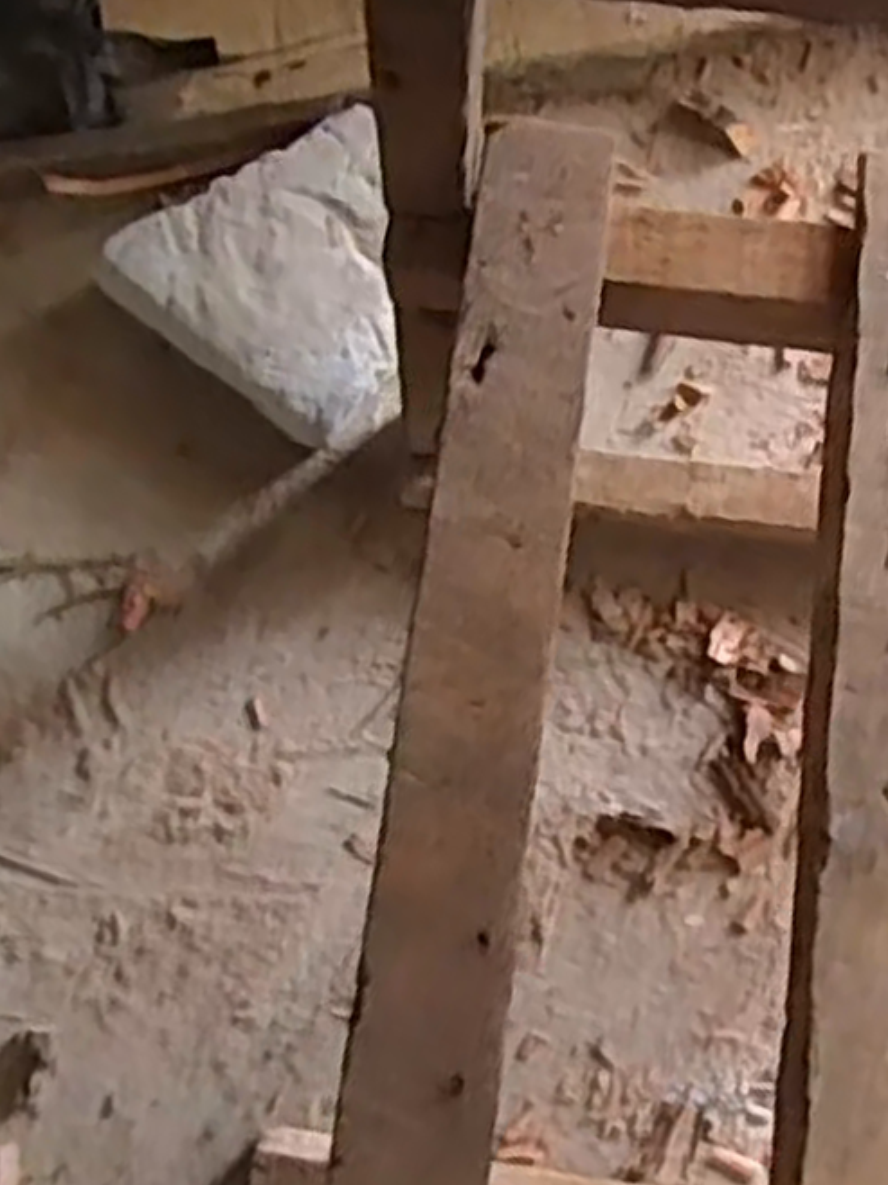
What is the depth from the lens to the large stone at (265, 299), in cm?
91.6
